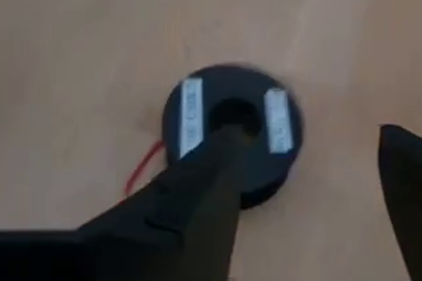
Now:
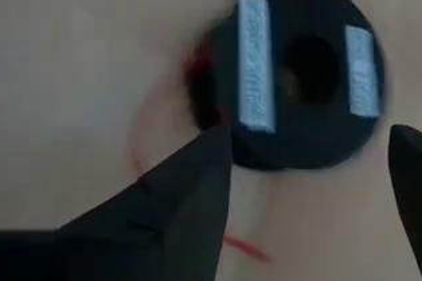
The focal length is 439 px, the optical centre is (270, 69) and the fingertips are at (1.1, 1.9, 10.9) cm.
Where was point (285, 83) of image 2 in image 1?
[235, 134]
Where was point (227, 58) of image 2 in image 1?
[171, 122]
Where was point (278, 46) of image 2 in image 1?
[208, 108]
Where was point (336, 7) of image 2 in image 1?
[255, 78]
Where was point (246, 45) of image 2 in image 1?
[186, 111]
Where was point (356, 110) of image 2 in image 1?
[274, 147]
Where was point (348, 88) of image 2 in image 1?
[267, 132]
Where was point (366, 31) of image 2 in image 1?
[283, 92]
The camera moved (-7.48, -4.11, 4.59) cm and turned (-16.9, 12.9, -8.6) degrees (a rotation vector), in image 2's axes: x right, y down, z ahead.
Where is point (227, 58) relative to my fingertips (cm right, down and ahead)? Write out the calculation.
Match in image 1: (171, 122)
Lens distortion: small
Without the rotation = (171, 122) rotated by (16.9, -12.9, 8.6) degrees = (60, -35)
Shift in x = 60 - 227 = -167 px
Pixels from centre = 60 - 270 = -210 px
Depth = (focal length · move right - pixels from centre · move ahead) / shift = (439 · (-7.48) - (-210) · 4.59) / (-167) = (-3283.72 - (-963.9)) / (-167) = -2319.82 / (-167) = 13.9 cm
Right of the camera = (x - centre x) · depth / focal length = (227 - 270) · 13.9 / 439 = -1.4 cm
Down from the camera = (y - centre y) · depth / focal length = (58 - 69) · 13.9 / 439 = -0.3 cm
From the fingertips = (right, down, depth) - fingertips = (-1.4, -0.3, 13.9) - (1.1, 1.9, 10.9) = (-2.5, -2.2, 3.0) cm
Is that point where the fingertips would close? no
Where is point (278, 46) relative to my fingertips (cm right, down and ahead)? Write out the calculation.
Match in image 1: (208, 108)
Lens distortion: small
Without the rotation = (208, 108) rotated by (16.9, -12.9, 8.6) degrees = (104, -43)
Shift in x = 104 - 278 = -174 px
Pixels from centre = 104 - 270 = -166 px
Depth = (focal length · move right - pixels from centre · move ahead) / shift = (439 · (-7.48) - (-166) · 4.59) / (-174) = (-3283.72 - (-761.94)) / (-174) = -2521.78 / (-174) = 14.5 cm
Right of the camera = (x - centre x) · depth / focal length = (278 - 270) · 14.5 / 439 = 0.3 cm
Down from the camera = (y - centre y) · depth / focal length = (46 - 69) · 14.5 / 439 = -0.8 cm
From the fingertips = (right, down, depth) - fingertips = (0.3, -0.8, 14.5) - (1.1, 1.9, 10.9) = (-0.8, -2.7, 3.6) cm
Is that point where the fingertips would close? no
